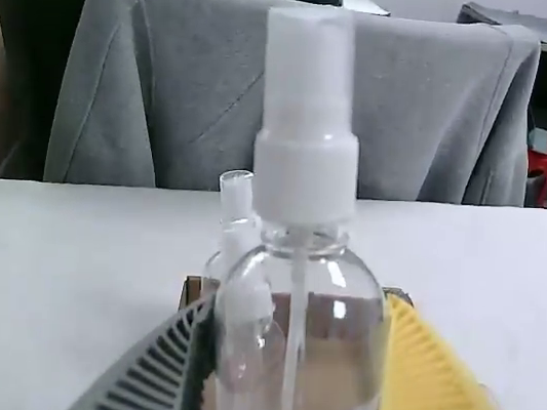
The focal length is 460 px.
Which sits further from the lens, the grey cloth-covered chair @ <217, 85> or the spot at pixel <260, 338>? The grey cloth-covered chair @ <217, 85> lies farther out.
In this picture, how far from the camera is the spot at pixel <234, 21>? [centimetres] About 46.7 centimetres from the camera.
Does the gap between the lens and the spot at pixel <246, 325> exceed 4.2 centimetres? Yes.
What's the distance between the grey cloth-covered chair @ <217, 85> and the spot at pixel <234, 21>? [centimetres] That's roughly 7.2 centimetres.
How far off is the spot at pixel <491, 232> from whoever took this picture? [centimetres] Close to 46.2 centimetres.
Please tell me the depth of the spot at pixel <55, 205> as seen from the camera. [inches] 17.1 inches, roughly.
